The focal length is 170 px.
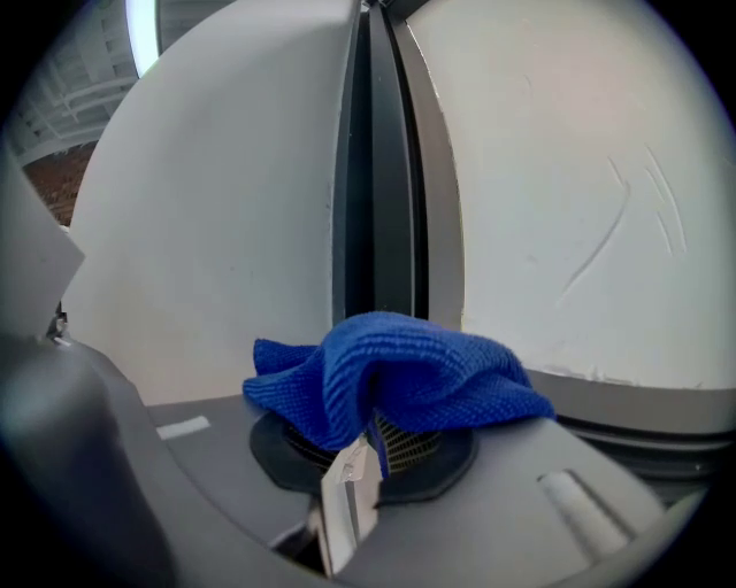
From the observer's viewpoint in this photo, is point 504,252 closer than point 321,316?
Yes

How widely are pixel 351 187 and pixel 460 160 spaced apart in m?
0.120

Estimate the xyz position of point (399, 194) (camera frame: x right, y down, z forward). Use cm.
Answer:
(2.2, -6.6, 11.0)

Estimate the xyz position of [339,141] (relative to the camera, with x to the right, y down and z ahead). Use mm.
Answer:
(-32, -171, 163)

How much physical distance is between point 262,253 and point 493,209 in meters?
0.215

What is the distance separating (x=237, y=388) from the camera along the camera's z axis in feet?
0.438

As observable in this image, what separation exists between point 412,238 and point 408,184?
3.8cm

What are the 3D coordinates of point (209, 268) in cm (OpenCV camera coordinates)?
(-13.7, -1.9, 12.0)

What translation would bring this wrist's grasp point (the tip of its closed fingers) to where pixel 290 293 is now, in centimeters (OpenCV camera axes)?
(-6.9, -5.0, 5.6)

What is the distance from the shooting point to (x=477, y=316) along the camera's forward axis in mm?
145

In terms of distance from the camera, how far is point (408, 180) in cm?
10.4

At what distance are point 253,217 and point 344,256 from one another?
0.095m

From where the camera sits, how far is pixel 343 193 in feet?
0.502

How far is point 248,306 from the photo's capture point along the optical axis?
14.1 cm

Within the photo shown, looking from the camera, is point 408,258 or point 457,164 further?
point 457,164

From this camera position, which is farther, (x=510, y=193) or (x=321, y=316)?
(x=321, y=316)

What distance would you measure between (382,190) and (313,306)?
4.98 inches

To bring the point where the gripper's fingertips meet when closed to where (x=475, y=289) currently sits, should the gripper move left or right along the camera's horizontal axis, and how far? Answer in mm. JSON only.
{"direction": "right", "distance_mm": 107}

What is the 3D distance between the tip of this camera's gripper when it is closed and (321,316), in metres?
0.088

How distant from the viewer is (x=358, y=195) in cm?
15.1

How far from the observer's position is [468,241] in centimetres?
15.1

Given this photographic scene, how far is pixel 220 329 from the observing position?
12.7 cm

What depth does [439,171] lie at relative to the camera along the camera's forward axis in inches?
5.34

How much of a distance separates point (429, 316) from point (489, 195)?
0.409ft
